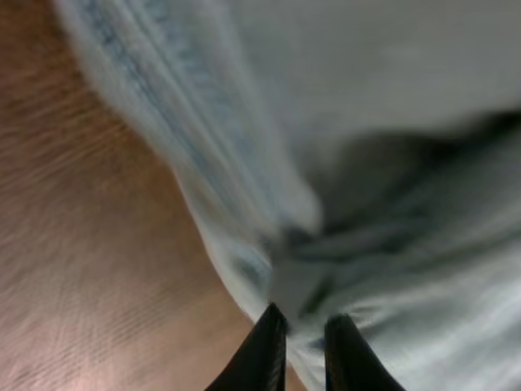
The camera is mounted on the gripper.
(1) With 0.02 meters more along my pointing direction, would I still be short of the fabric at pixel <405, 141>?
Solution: Yes
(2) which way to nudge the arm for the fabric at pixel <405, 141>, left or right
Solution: Right
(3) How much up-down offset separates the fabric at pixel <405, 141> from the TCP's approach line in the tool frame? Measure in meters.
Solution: Up: 0.039 meters
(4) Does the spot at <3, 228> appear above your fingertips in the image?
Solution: Yes
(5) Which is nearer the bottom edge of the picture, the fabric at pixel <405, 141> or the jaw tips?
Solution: The jaw tips
